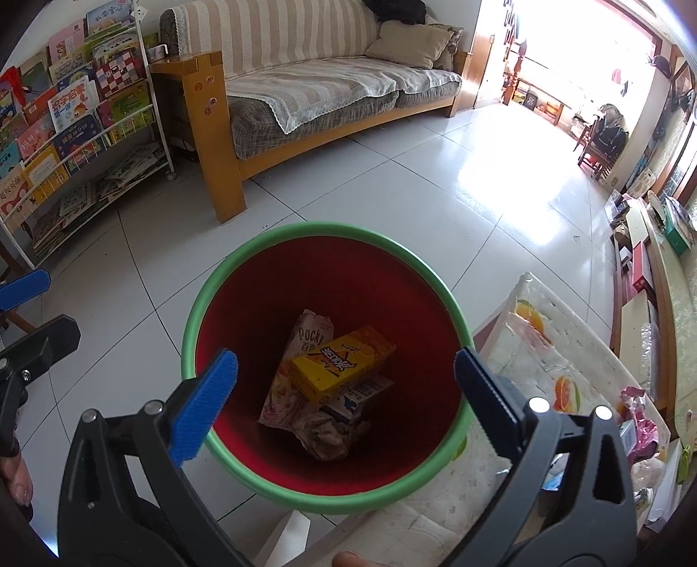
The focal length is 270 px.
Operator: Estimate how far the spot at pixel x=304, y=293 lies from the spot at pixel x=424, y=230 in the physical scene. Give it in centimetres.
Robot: roughly 73.9 centimetres
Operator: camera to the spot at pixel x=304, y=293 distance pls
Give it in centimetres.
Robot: roughly 31.9 centimetres
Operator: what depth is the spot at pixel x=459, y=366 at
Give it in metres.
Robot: roughly 0.099 metres
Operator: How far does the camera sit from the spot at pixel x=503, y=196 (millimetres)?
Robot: roughly 1176 millimetres
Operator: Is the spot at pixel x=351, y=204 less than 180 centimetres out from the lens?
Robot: yep
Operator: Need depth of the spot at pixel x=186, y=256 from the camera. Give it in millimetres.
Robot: roughly 791 millimetres
